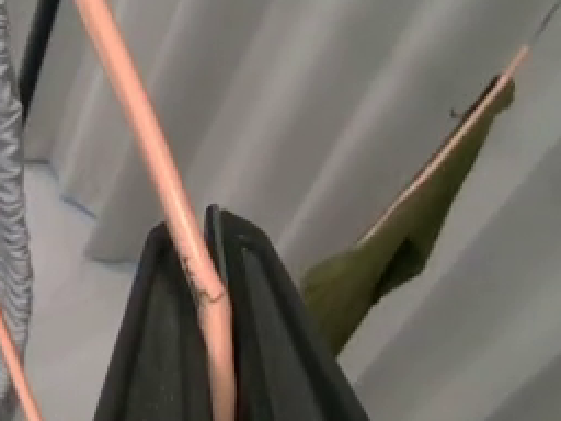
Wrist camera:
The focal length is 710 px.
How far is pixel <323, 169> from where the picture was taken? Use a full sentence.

Along the camera's viewing axis, pixel <323, 169> is 1.31 m out.

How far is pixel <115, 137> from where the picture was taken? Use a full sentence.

Along the camera's viewing axis, pixel <115, 137> is 1.61 m out.

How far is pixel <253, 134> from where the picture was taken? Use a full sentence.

Along the camera's viewing axis, pixel <253, 134> is 1.42 m out.

